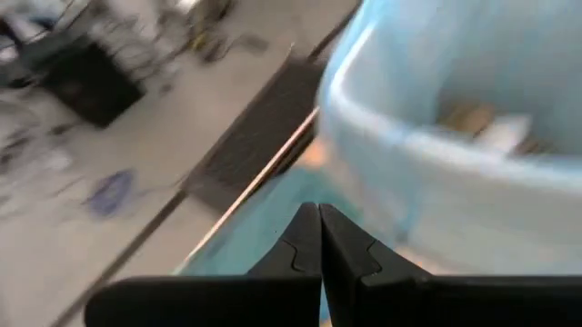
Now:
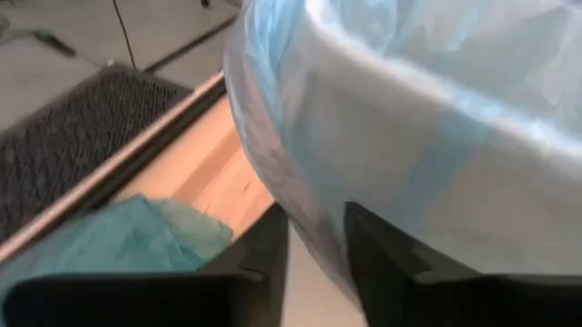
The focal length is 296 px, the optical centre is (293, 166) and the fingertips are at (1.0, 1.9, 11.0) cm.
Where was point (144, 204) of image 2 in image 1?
[305, 174]
